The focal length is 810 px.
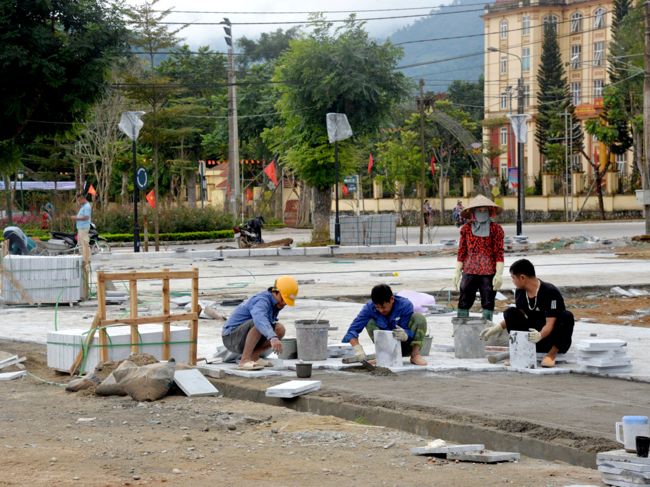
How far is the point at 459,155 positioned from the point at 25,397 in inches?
2501

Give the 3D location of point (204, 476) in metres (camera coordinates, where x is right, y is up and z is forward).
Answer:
(-0.69, -1.35, 4.68)

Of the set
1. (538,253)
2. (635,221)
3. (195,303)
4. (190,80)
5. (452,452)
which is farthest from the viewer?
(190,80)

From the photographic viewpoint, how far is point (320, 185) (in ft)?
98.9

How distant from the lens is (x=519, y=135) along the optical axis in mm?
28740

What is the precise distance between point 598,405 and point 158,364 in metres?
3.70

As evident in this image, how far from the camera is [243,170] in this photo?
54.8 m

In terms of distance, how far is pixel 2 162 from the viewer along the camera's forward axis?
988 inches

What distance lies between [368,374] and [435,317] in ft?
14.3

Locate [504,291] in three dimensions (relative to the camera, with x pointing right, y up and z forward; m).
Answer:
(3.36, -0.90, 15.24)

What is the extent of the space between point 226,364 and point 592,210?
51.0m

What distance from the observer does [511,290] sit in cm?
1525

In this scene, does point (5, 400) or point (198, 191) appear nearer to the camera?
point (5, 400)

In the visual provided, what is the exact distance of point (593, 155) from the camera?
237 ft

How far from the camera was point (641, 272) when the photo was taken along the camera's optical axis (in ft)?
59.4

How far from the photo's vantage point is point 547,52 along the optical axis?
7793cm

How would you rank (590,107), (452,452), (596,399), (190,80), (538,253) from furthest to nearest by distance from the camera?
(590,107)
(190,80)
(538,253)
(596,399)
(452,452)

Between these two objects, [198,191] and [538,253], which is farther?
[198,191]

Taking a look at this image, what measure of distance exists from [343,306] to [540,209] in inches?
1819

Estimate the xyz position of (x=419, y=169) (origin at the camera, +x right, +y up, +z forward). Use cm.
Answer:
(658, 518, 5682)

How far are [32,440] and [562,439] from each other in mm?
3595

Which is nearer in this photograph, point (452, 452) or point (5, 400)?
point (452, 452)

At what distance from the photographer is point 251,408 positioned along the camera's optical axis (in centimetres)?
657
